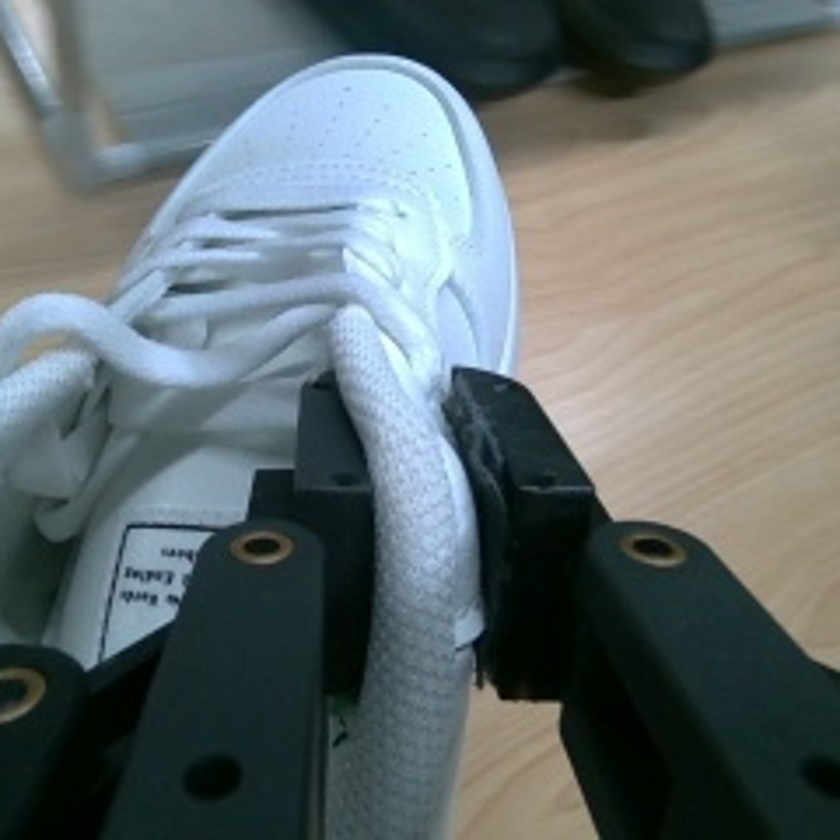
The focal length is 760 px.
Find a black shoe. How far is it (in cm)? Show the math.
Pixel: (488, 43)
Endpoints: (362, 50), (561, 50)
Apparent size = 561 − 362 = 199 px
True size ≈ 8.3 cm
Depth = focal length × true size / apparent size = 760 × 8.3 / 199 = 31.7 cm
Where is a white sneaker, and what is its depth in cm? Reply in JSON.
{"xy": [323, 253], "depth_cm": 13.7}
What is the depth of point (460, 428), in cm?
10.5
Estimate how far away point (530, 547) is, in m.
0.08
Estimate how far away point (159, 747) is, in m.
0.05
